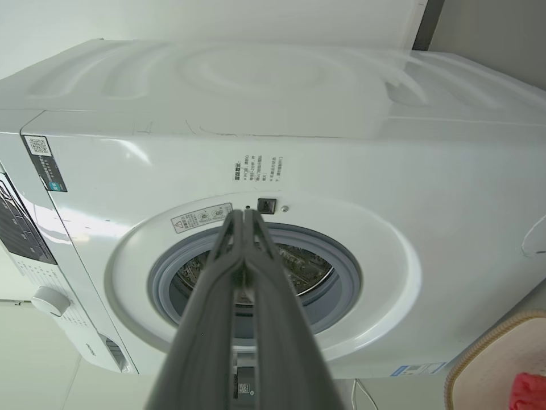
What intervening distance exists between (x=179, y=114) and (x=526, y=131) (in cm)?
38.1

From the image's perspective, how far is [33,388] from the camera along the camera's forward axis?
3.257 ft

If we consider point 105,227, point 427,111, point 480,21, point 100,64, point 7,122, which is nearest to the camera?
point 7,122

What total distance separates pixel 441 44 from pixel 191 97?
0.745 m

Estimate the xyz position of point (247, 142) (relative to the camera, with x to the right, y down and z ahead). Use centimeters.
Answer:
(-2.5, -6.0, 26.7)

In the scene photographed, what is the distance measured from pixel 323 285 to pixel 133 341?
1.268 feet

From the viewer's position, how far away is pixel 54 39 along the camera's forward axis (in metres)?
0.670

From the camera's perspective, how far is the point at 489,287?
0.472 metres

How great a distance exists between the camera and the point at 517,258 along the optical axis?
0.430m

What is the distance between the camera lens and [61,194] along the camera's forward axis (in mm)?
285

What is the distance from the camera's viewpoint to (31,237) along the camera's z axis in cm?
32.8

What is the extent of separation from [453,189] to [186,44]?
1.927ft

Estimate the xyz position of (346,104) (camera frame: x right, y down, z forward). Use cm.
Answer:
(8.8, -12.2, 35.2)

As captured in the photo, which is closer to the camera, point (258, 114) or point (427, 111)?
point (258, 114)

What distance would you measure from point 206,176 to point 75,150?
13.0cm

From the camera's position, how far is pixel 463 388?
502 millimetres

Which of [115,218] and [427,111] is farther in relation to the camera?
[427,111]

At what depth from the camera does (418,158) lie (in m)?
0.298

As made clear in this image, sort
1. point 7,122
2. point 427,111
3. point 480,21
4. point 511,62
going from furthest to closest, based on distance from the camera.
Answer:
point 480,21 > point 511,62 > point 427,111 > point 7,122

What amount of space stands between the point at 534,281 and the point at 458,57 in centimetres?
52.5

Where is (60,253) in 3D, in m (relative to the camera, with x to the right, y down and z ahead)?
(-0.284, 0.065, 0.345)

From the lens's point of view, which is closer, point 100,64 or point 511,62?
point 100,64

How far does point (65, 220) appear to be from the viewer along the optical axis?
1.011 feet
